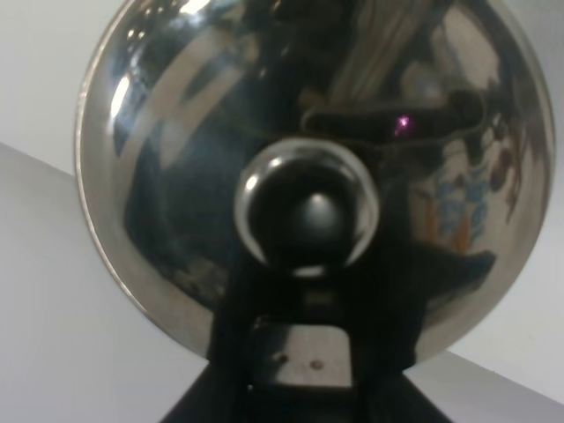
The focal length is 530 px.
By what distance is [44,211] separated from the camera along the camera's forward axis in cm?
40.2

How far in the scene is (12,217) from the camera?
15.68 inches

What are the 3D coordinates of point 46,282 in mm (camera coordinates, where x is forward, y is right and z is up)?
(388, -169, -52)

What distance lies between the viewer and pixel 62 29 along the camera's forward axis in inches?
10.89

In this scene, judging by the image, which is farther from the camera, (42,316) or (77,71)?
(42,316)

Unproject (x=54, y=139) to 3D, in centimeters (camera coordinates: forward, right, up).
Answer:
(37.7, -15.9, 4.9)

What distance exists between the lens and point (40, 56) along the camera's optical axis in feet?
0.999

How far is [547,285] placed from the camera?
0.292m

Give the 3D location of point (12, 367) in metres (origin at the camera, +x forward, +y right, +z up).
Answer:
(0.371, -0.184, -0.108)

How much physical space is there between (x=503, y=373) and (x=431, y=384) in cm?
5.3

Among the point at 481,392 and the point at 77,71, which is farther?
the point at 481,392

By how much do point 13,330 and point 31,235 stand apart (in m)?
0.067

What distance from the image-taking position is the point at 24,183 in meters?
0.407

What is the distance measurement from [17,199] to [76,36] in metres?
0.175

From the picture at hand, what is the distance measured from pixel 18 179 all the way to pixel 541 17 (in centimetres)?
36.8

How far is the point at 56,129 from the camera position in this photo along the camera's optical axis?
364mm

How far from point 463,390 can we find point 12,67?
1.239 ft

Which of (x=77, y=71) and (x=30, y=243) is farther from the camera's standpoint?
(x=30, y=243)

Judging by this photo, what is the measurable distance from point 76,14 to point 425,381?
33.7 centimetres

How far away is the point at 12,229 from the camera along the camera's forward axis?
1.299ft

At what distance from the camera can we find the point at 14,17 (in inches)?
11.18
